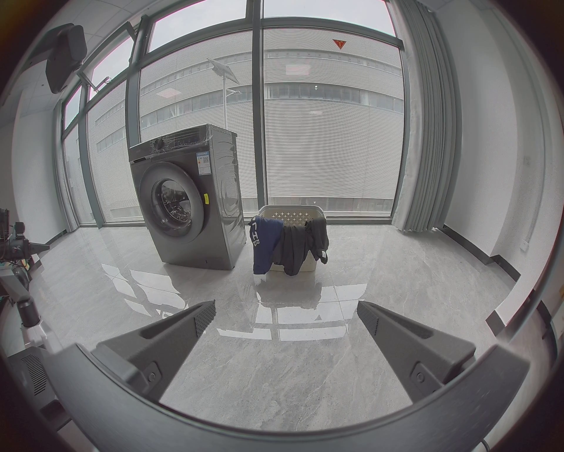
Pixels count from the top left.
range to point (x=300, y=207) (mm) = 994
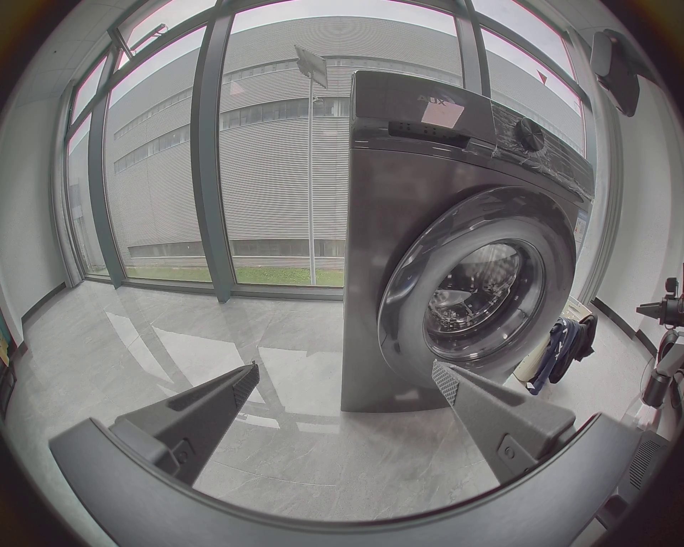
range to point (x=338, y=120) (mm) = 780
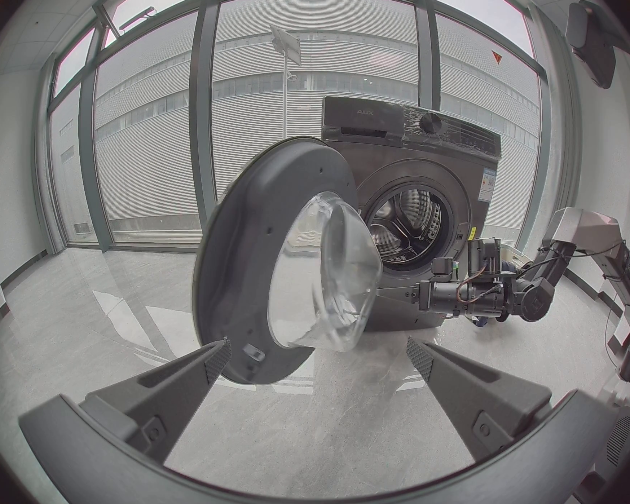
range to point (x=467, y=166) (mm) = 439
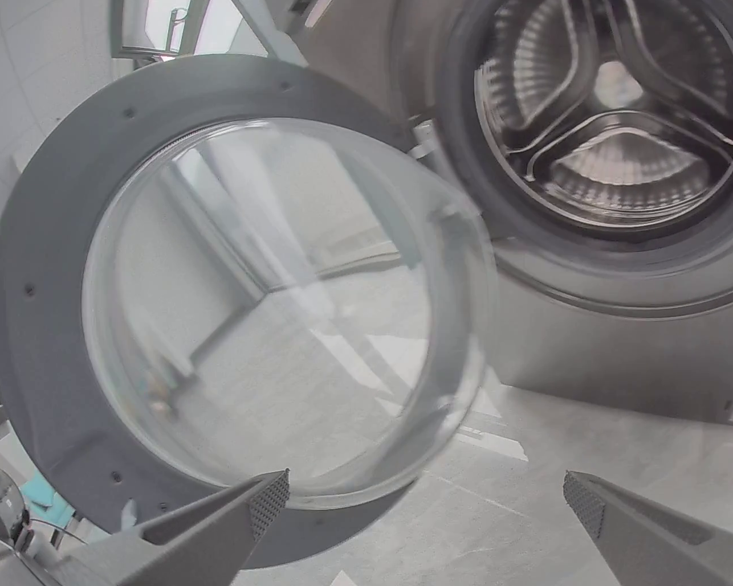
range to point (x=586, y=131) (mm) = 401
